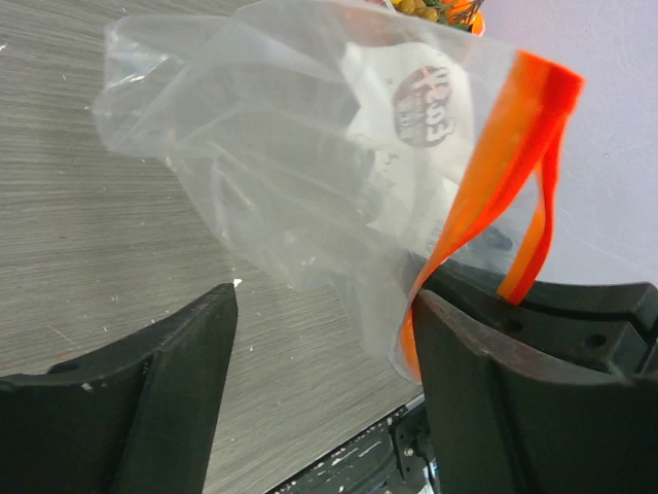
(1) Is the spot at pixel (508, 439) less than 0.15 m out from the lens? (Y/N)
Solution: Y.
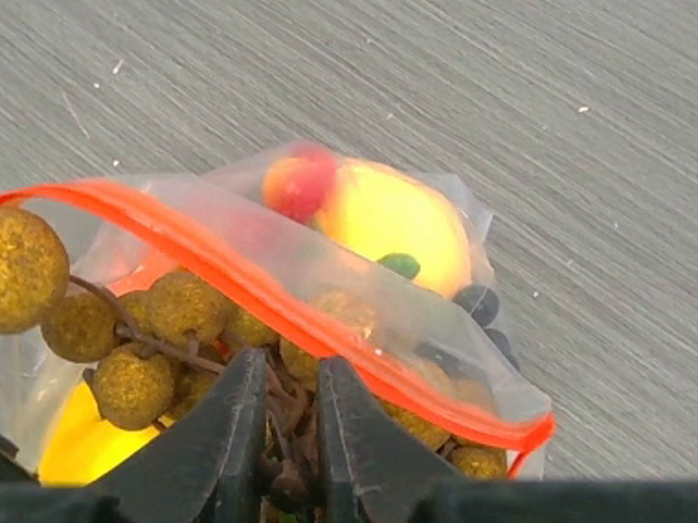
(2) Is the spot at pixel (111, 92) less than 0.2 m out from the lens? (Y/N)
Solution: N.
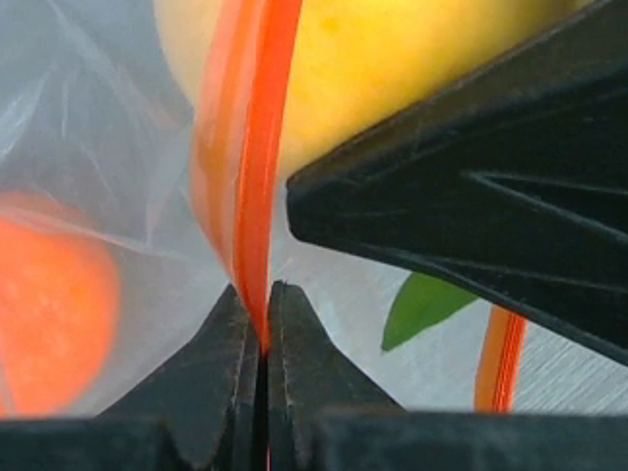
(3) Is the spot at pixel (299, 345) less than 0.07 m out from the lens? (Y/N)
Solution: N.
